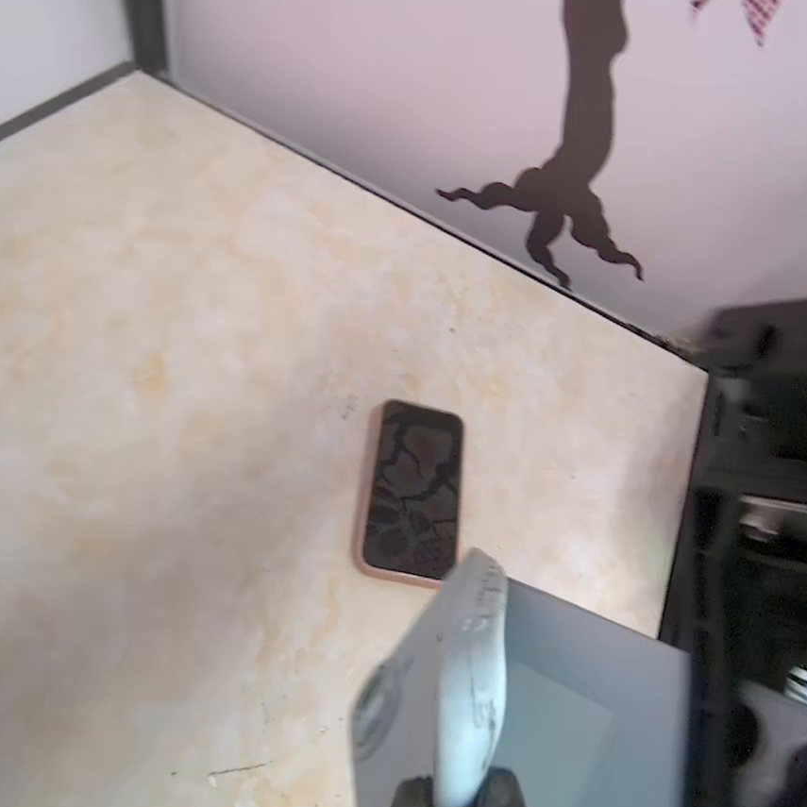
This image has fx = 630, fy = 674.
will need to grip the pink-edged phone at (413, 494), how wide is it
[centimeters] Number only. 7.1
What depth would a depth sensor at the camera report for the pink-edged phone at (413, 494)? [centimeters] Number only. 48.1
